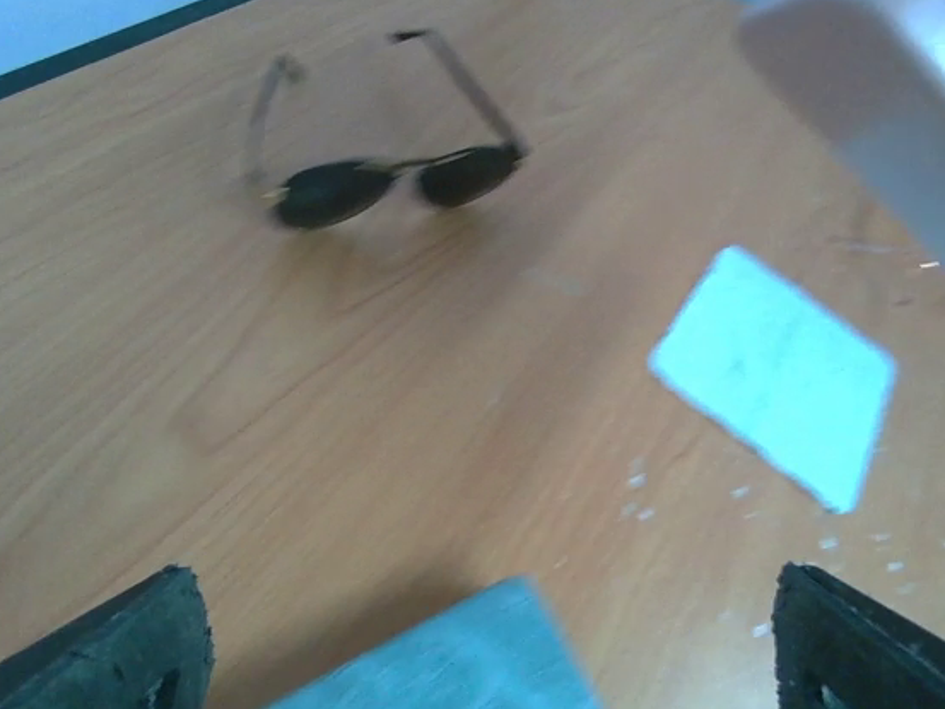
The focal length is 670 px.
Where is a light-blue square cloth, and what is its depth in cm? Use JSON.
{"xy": [754, 354], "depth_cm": 40.1}
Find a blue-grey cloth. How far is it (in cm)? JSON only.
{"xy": [477, 692], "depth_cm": 21.9}
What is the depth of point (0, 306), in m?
0.27
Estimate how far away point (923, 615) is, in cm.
33.6
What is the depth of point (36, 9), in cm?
36.0
